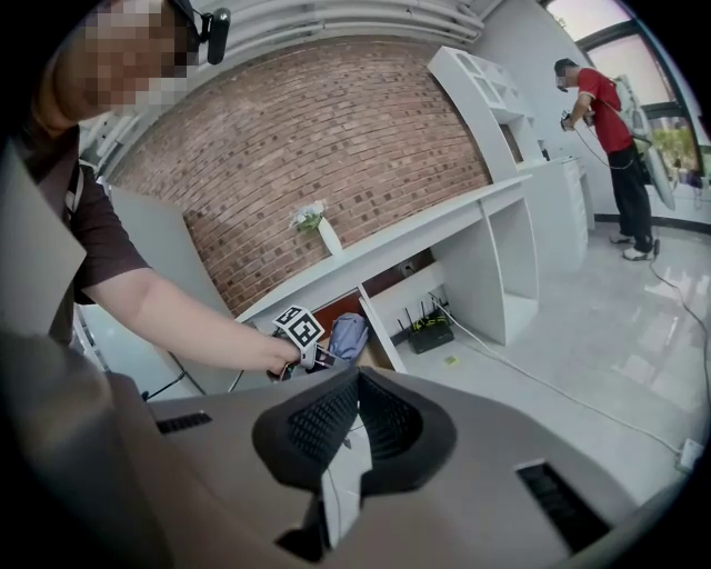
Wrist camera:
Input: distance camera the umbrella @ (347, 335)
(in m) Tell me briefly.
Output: The distance from the camera to the umbrella @ (347, 335) is 0.404 m.
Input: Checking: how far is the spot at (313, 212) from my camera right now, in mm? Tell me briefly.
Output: Seen from the camera, the spot at (313, 212) lies at a depth of 783 mm.
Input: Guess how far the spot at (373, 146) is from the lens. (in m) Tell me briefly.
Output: Along the camera's viewing axis, the spot at (373, 146) is 0.882 m out.
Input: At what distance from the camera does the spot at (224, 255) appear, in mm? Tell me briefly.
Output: From the lens, the spot at (224, 255) is about 851 mm away.
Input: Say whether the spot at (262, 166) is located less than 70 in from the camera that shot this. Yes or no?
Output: Yes.
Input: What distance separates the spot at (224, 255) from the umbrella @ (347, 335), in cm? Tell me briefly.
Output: The distance of the spot at (224, 255) from the umbrella @ (347, 335) is about 94.7 cm.
